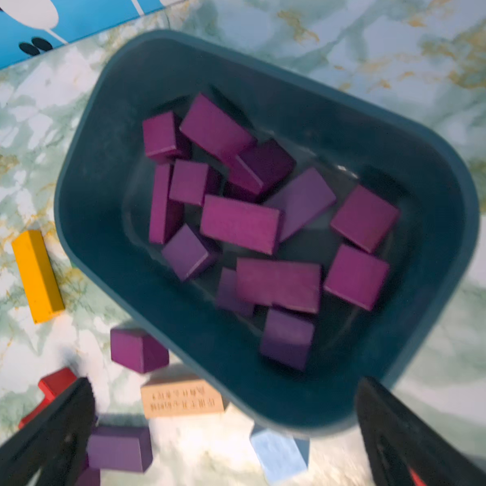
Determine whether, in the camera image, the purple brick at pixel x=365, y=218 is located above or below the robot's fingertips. above
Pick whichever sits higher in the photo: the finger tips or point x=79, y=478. the finger tips
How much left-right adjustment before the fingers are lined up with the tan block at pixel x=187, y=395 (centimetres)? 2.5 cm to the left
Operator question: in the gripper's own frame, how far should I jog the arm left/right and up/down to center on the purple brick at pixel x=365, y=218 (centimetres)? 8.7 cm to the right, then 2.5 cm up
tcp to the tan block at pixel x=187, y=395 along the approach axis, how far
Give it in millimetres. approx. 77 mm
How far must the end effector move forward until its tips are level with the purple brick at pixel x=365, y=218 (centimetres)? approx. 8.8 cm
